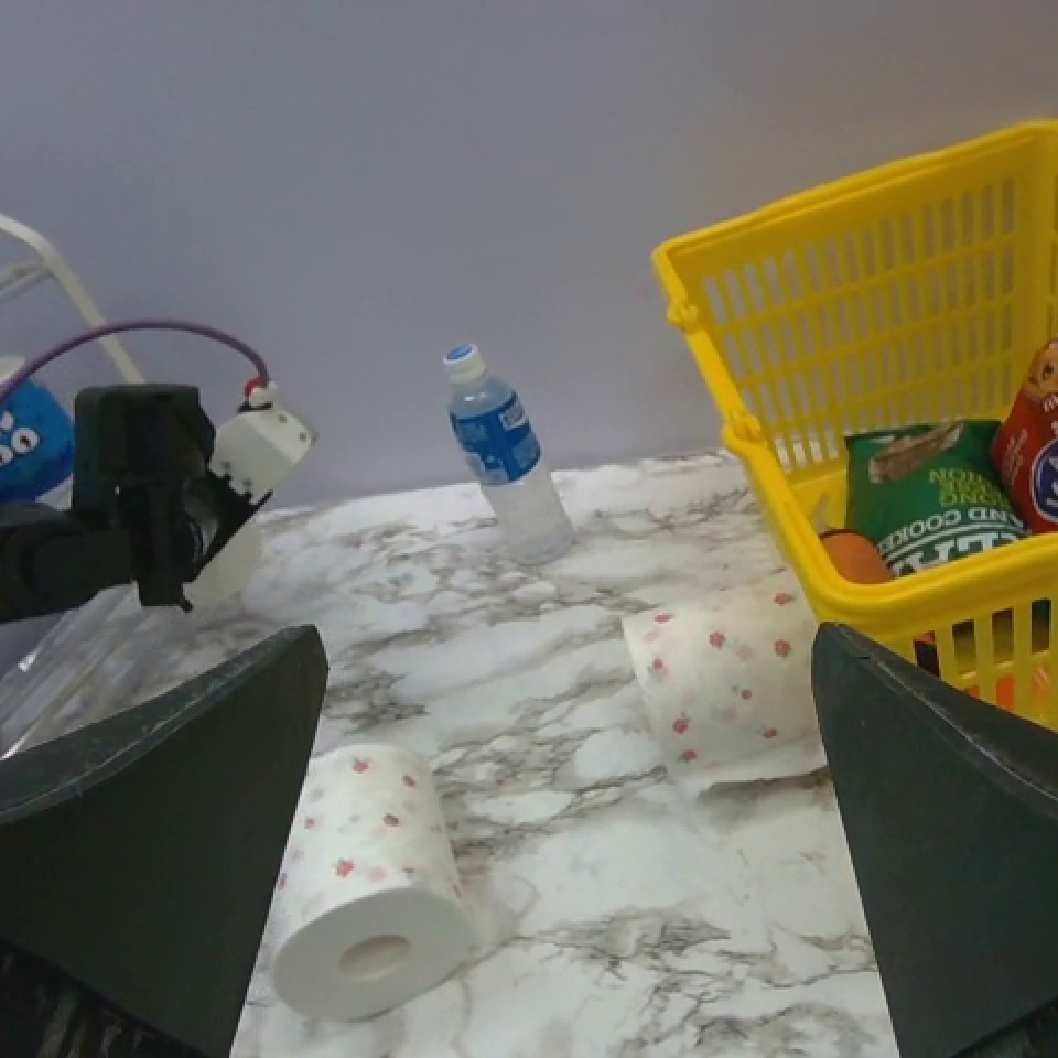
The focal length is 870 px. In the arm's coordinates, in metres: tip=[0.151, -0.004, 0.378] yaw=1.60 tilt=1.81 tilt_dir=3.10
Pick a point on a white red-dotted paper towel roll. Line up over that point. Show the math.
White red-dotted paper towel roll: at (373, 926)
Where the gripper would land: below the picture
Offset right in the picture ~ -0.205 m
Offset up in the picture ~ 0.147 m
Picture right, in the arm's axes = (cos(yaw), sin(yaw)) = (cos(1.60), sin(1.60)) = (-0.029, 1.000)
Picture up, in the arm's axes = (-sin(yaw), cos(yaw)) = (-1.000, -0.029)
Move = offset right * picture right + offset up * picture up = -0.205 * (-0.029, 1.000) + 0.147 * (-1.000, -0.029) = (-0.141, -0.209) m
Goal = tip + move = (0.151, -0.004) + (-0.141, -0.209) = (0.010, -0.213) m
Length of the move = sqrt((-0.141)**2 + (-0.209)**2) = 0.252 m
Lined up before the move (within 0.02 m)? 0.252 >= 0.02, so no
